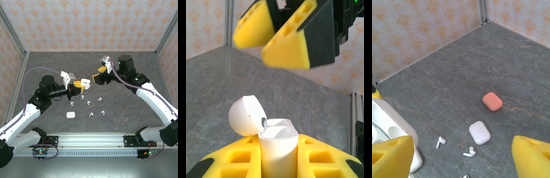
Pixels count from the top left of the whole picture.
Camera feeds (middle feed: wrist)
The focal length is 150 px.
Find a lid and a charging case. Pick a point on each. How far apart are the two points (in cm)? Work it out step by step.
Lid: pixel (247, 115), depth ~ 7.1 cm
Charging case: pixel (277, 147), depth ~ 6.9 cm
Gap in the image plane ~ 2.1 cm
Depth gap = 7.1 - 6.9 = 0.2 cm
Total distance = sqrt(gap in the image plane**2 + depth gap**2) = sqrt(2.1**2 + 0.2**2) = 2.1 cm
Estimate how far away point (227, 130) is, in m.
0.41
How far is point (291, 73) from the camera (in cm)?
74.2
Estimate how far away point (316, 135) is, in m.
0.46
